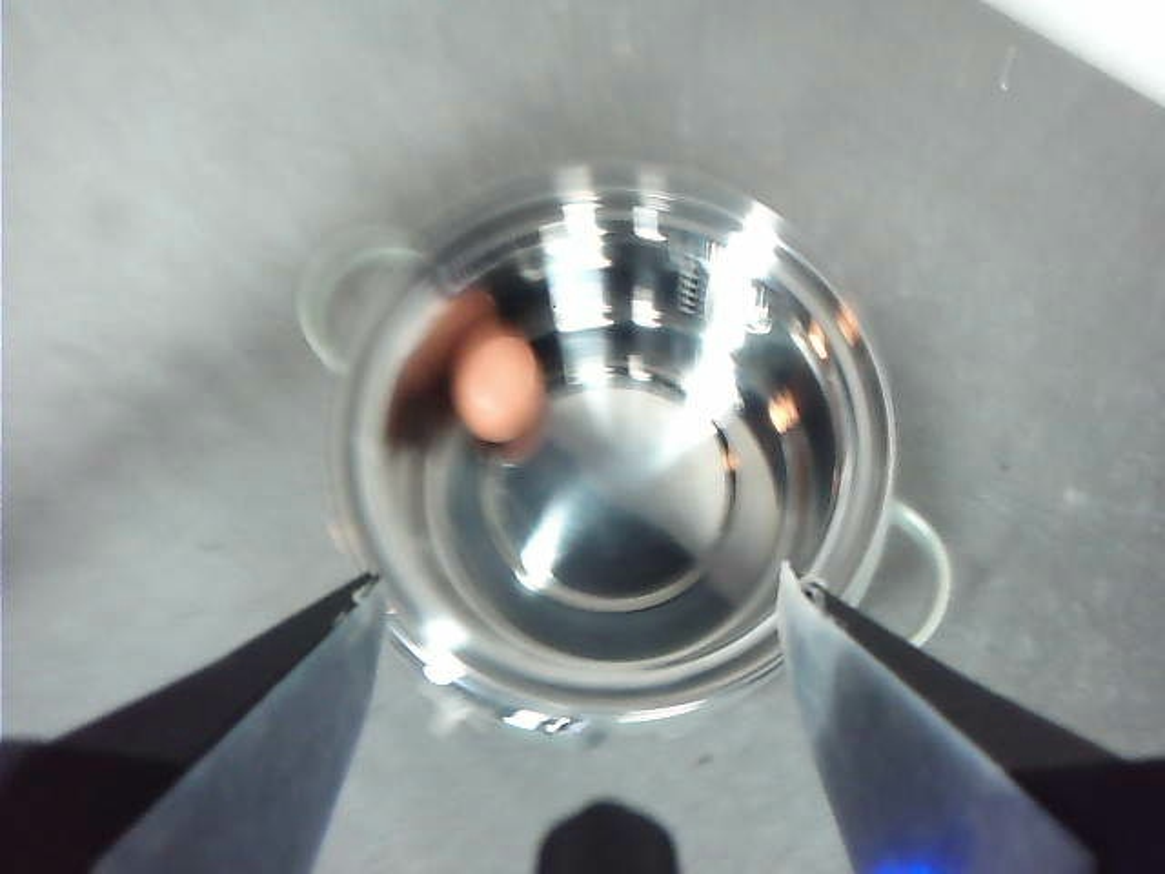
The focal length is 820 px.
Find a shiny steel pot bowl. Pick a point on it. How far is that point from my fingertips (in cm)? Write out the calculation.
Where the fingertips would meet: pixel (596, 593), depth ≈ 13.4 cm
Shiny steel pot bowl: pixel (588, 578), depth ≈ 42.5 cm
Ahead = object depth − fingertip depth = 42.5 − 13.4 = 29.1 cm
Right of the fingertips ≈ -0.4 cm
Down from the fingertips ≈ 4.9 cm
Straight-line distance = √(ahead² + right² + down²) = √(29.1² + (-0.4)² + 4.9²) = 29.5 cm
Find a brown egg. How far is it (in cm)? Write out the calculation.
Position in the image: (499, 392)
Edge pixels: (498, 325), (498, 443)
Apparent size = 443 − 325 = 118 px
True size ≈ 5.9 cm
Depth = focal length × true size ÷ apparent size = 820 × 5.9 ÷ 118 = 41.0 cm
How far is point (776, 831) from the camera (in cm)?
41.0
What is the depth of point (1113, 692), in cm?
42.2
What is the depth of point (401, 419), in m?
0.37
